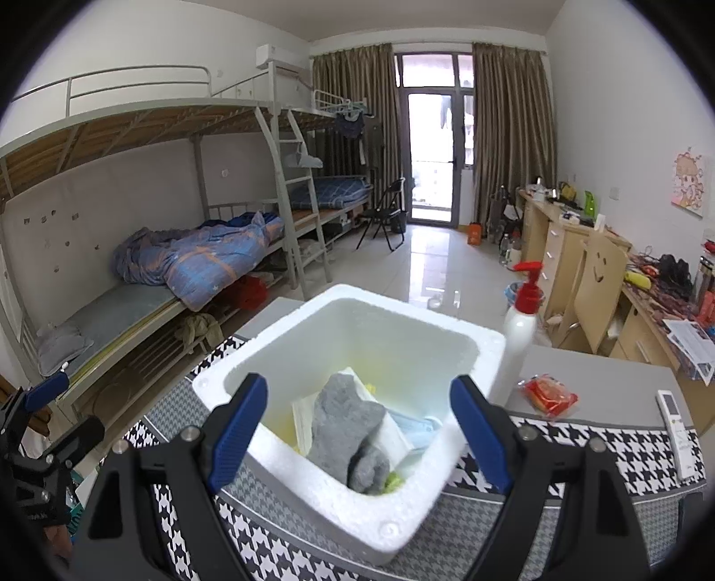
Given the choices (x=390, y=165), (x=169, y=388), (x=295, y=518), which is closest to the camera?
(x=295, y=518)

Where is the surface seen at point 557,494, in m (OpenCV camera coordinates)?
(0.223, 0.213, 0.187)

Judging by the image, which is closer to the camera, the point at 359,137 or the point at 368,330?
the point at 368,330

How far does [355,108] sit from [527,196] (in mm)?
2088

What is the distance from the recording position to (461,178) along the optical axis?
10.671 ft

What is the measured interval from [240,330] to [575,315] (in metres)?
1.43

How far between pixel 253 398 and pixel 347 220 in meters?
3.33

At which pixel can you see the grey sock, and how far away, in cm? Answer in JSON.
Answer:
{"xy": [348, 433], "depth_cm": 20.2}

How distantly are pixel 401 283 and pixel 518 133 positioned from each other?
8.484 feet

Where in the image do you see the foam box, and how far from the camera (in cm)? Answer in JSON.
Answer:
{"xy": [469, 353], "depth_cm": 20.0}

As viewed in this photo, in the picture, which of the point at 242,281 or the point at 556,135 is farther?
the point at 556,135

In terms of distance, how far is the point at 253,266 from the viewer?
4.760 feet

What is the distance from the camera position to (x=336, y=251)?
2939 mm

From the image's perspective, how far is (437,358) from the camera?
224mm

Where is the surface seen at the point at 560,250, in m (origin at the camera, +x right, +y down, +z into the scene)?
(1.258, -0.335, 1.345)

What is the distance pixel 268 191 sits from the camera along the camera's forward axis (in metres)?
3.02

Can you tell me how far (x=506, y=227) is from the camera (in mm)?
2625

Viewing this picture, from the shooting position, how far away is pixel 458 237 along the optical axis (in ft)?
10.85

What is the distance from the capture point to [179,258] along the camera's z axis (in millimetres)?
1168
